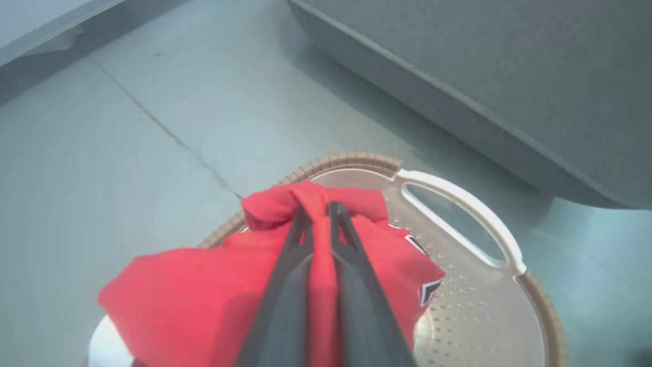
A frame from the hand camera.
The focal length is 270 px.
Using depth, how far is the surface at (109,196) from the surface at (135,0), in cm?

41.4

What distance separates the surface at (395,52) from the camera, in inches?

11.7

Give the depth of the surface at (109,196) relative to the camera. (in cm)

34.1

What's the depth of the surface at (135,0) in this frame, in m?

0.507

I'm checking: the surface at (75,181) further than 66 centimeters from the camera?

No

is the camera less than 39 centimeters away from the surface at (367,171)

Yes

